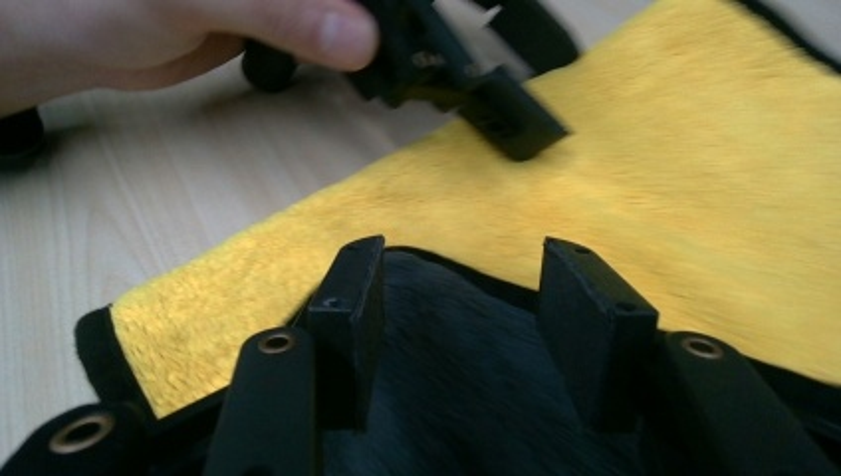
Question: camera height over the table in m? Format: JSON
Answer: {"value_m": 0.136}

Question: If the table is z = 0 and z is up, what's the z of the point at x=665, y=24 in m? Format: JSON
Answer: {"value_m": 0.019}

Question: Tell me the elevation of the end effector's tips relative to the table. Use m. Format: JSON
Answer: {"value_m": 0.037}

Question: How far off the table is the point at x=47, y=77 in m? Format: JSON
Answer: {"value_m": 0.044}

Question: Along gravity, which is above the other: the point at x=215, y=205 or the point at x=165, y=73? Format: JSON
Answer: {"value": "point at x=165, y=73"}

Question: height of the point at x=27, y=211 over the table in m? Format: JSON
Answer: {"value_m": 0.000}

